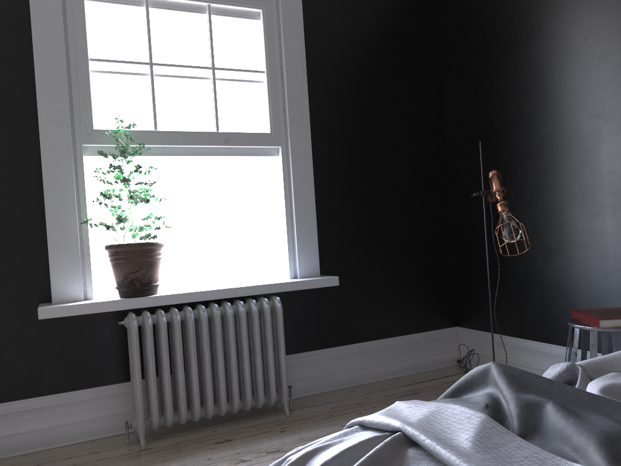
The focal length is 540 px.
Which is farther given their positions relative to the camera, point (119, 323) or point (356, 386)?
point (356, 386)

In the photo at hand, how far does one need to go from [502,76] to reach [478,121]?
403 millimetres

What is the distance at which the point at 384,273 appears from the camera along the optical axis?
177 inches

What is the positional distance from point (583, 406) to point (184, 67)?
10.7 ft

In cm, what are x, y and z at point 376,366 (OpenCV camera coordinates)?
(54, 100, 441)

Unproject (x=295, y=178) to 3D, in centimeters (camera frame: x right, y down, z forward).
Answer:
(-11, -48, 401)

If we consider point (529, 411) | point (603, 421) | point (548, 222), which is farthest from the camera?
point (548, 222)

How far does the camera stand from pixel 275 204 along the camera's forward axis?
442 cm

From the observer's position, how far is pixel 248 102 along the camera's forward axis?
12.9 feet

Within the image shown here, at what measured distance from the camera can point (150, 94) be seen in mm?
3624

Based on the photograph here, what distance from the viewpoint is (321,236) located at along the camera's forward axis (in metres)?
4.25

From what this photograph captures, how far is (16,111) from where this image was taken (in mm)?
3360

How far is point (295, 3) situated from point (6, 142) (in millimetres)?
2227

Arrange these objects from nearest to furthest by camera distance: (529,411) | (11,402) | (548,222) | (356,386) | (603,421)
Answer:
(603,421), (529,411), (11,402), (548,222), (356,386)

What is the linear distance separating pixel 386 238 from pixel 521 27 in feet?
6.15

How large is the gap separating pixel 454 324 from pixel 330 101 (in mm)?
2227

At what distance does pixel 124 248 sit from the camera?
3310 mm

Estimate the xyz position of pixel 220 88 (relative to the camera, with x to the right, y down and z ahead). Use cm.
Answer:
(-64, -110, 383)

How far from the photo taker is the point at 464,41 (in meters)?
4.48

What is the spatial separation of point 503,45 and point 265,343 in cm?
287

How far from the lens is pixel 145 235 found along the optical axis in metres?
3.36

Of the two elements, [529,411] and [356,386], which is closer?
[529,411]

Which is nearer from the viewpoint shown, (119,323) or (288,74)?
(119,323)
